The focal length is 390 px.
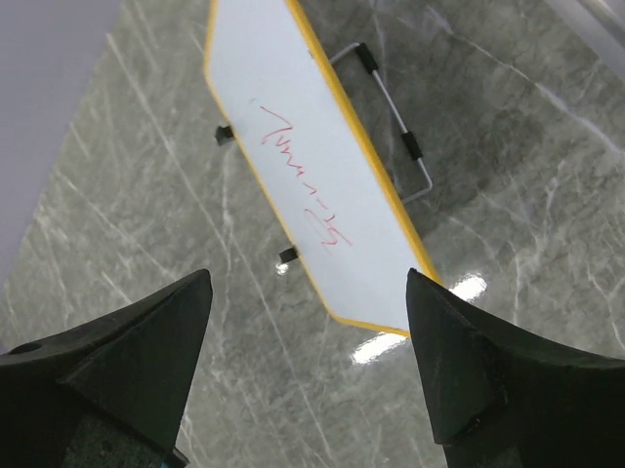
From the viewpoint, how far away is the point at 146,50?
1.487 feet

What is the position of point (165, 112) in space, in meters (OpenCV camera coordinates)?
(-0.190, -0.147, 0.468)

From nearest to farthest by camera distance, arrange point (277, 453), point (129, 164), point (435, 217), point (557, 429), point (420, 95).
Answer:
point (557, 429), point (420, 95), point (435, 217), point (129, 164), point (277, 453)

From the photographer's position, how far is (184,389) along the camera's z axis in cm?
12.1

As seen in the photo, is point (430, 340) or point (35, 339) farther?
point (35, 339)

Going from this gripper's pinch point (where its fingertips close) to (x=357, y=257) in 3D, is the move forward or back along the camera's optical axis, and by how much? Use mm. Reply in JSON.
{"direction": "forward", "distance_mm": 145}

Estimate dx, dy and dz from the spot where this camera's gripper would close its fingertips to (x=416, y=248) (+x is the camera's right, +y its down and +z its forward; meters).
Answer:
(0.061, -0.009, 0.072)

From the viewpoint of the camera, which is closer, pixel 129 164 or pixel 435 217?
pixel 435 217

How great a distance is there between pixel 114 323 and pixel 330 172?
0.194m

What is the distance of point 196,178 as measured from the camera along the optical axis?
1.568ft

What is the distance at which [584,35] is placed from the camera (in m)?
0.280

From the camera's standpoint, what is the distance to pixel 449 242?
0.368 meters

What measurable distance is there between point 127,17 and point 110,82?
0.280ft

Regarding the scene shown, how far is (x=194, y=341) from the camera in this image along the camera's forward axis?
12.9cm

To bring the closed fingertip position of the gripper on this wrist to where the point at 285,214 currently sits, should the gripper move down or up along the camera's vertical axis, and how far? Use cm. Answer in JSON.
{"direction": "up", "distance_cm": 3.7}

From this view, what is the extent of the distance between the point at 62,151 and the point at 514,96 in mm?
611

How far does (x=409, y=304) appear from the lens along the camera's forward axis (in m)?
0.142

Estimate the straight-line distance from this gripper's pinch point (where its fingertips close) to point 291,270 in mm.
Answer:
310

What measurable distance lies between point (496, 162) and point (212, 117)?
1.009 feet

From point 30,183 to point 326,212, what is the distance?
1.823 feet

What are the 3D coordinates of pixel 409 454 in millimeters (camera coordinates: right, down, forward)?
(108, 271, 461)

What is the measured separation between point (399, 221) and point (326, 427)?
1.285 feet

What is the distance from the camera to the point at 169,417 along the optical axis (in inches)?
4.30

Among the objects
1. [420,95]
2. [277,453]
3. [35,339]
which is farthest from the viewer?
[35,339]

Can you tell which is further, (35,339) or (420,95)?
(35,339)

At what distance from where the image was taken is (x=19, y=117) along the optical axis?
489 millimetres

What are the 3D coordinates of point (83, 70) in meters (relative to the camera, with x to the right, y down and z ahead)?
(-0.310, -0.212, 0.496)
